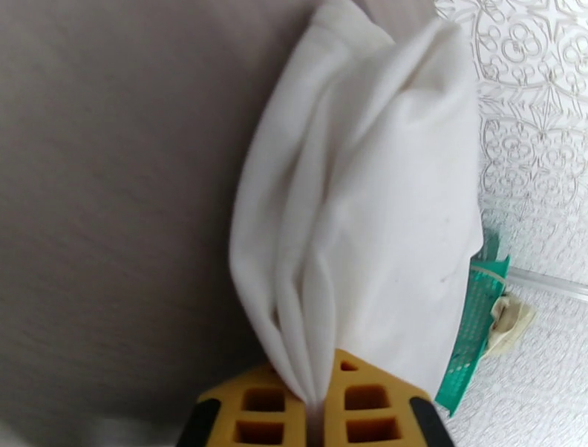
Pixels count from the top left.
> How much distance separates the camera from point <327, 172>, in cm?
7.3 cm, roughly.
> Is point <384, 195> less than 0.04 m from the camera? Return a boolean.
false
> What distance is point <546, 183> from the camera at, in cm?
Close to 31.9 cm.
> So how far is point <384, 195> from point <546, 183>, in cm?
Roughly 41.2 cm in a straight line.
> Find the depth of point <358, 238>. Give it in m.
Somewhere near 0.075 m.
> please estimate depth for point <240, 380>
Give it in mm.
70 mm.
